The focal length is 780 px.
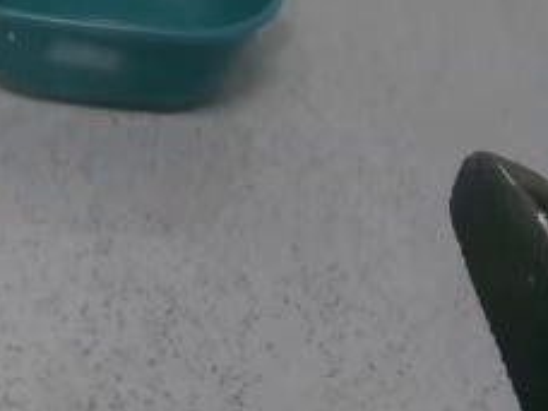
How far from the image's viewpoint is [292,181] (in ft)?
1.55

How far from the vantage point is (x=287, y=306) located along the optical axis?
1.330 ft

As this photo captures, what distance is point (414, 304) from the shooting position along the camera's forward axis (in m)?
0.42

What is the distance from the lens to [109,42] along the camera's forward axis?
16.52 inches

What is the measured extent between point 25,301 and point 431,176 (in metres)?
0.26

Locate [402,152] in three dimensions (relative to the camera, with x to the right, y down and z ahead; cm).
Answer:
(7.6, -3.3, 51.3)

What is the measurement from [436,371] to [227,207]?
0.14 m

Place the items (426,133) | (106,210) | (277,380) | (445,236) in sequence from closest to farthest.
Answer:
(277,380) < (106,210) < (445,236) < (426,133)

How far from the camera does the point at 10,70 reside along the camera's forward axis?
1.467 ft

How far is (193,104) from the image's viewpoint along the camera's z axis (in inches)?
19.49

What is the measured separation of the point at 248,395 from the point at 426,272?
0.433ft

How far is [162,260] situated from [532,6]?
0.42 meters

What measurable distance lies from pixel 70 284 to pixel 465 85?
32.8cm

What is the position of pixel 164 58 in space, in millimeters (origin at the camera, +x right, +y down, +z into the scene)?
(-62, -82, 436)

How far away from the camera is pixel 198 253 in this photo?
0.42 m

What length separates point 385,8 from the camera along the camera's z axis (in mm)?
639

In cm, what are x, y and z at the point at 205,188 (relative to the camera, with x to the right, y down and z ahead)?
(-4.1, -1.0, 45.3)

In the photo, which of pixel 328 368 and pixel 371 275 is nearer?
pixel 328 368

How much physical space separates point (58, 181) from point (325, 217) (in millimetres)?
152

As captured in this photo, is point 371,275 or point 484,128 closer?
point 371,275

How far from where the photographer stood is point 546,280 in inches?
4.17

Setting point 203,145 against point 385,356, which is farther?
point 203,145

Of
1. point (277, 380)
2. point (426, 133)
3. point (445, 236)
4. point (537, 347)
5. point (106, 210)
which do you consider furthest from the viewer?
point (426, 133)
